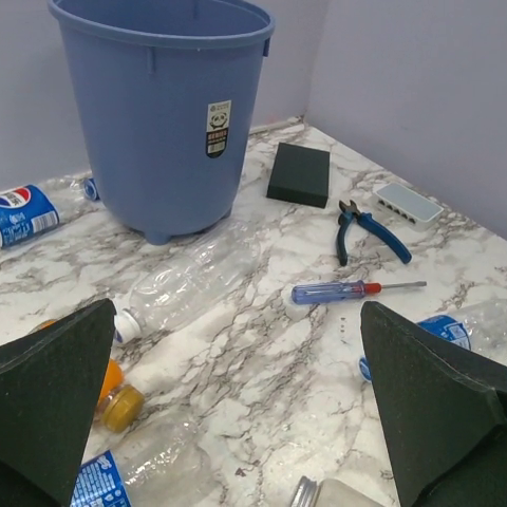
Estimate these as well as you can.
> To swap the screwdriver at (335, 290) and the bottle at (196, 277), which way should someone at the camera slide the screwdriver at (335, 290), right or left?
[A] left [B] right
[A] left
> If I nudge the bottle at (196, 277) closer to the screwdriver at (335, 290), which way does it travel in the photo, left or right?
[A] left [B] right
[B] right
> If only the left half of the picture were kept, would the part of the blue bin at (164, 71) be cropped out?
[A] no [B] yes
[A] no
